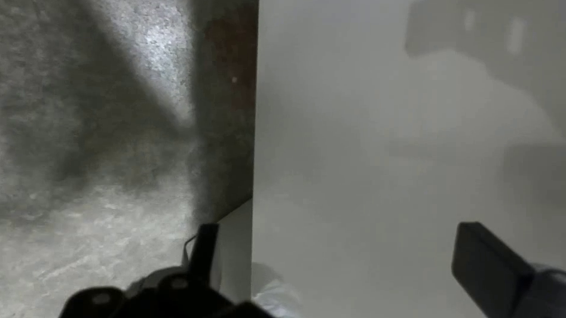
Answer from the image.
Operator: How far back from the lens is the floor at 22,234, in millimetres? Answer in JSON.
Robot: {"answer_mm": 856}
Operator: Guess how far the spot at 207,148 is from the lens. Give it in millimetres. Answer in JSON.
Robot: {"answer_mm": 939}
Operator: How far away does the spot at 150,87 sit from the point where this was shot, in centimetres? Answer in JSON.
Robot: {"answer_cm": 87.4}
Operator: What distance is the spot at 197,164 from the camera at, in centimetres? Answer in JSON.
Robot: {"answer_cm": 94.0}
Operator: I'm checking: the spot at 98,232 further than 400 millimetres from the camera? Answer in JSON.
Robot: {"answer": true}
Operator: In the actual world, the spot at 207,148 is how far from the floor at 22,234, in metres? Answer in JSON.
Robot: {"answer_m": 0.415}
